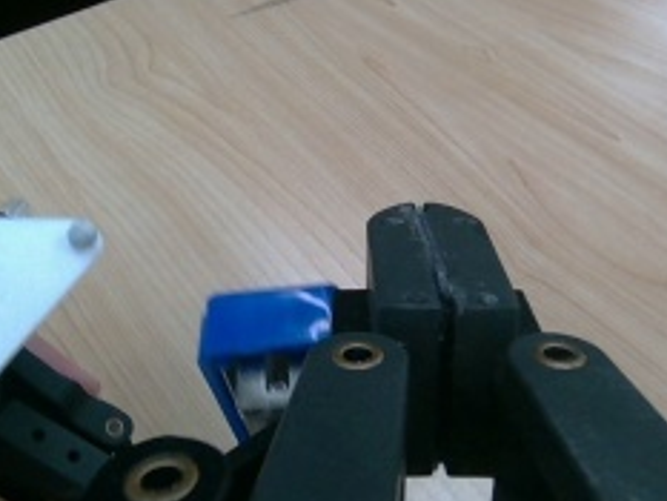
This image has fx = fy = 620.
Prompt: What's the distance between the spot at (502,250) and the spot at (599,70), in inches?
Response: 6.1 inches

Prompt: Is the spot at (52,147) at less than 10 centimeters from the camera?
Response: no

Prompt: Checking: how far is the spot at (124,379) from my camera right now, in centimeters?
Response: 24.9 centimeters

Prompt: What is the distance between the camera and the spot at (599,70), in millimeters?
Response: 356 millimeters

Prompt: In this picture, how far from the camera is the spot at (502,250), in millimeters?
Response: 277 millimeters

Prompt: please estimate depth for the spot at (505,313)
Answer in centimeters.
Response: 7.6 centimeters

